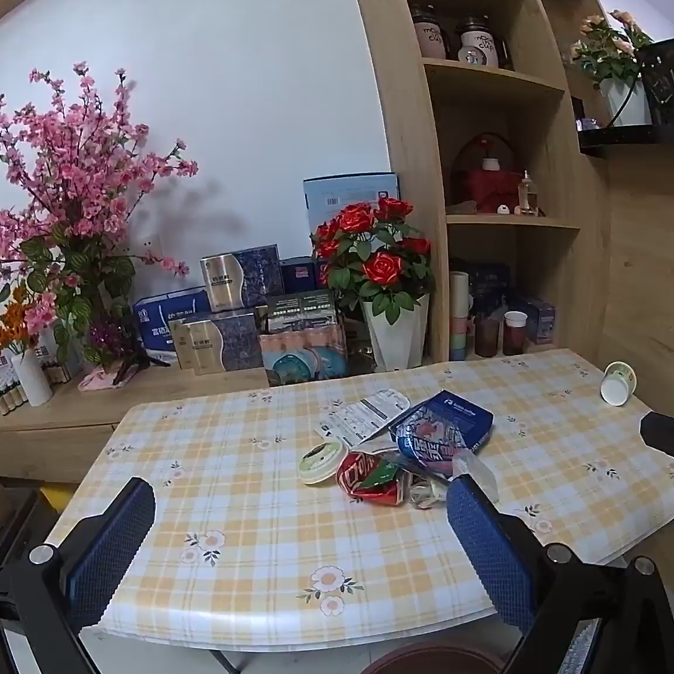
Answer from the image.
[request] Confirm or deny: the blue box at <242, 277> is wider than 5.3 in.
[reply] yes
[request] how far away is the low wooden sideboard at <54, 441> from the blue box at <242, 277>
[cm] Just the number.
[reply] 78.0
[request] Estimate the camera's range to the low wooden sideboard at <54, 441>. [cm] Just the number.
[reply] 93.8
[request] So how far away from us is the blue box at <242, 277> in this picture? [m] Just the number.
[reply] 0.954
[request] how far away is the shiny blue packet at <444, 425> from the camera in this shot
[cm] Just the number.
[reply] 48.9
